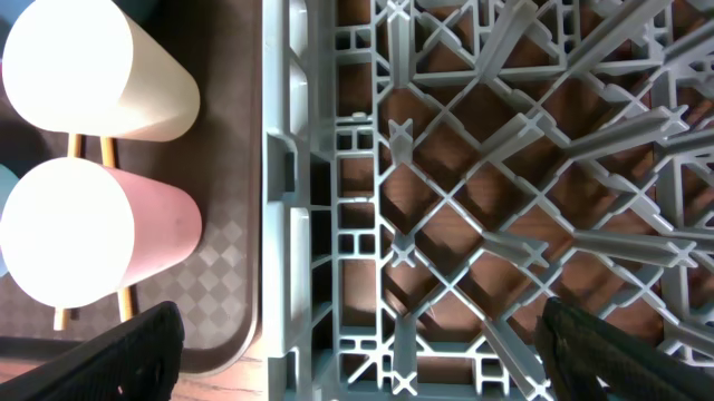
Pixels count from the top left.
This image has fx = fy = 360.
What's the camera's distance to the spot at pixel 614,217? 22.3 centimetres
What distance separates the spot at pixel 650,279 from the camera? 20.0 centimetres
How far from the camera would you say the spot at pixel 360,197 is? 23.1 centimetres
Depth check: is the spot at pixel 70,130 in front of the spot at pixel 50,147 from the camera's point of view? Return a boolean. True
